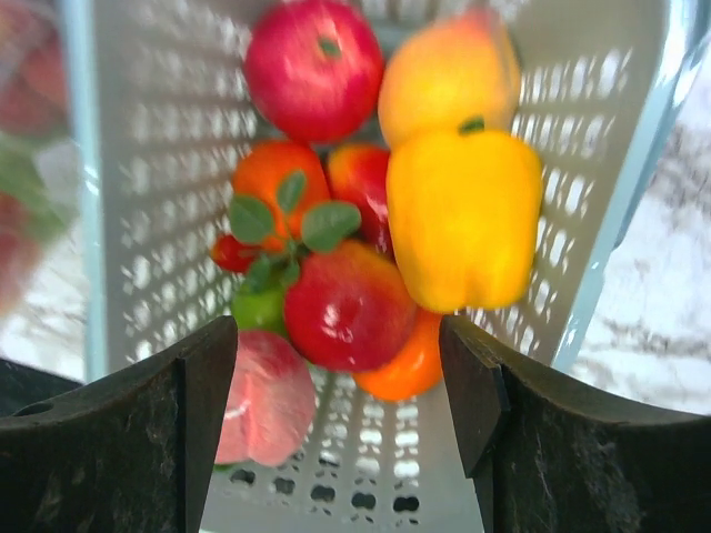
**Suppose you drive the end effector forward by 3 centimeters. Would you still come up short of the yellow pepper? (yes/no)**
yes

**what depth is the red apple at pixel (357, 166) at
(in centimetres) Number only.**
25.7

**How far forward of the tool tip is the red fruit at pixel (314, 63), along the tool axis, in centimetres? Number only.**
14.0

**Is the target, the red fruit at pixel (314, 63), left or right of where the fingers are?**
left

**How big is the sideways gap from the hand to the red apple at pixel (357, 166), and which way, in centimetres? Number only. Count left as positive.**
-0.9

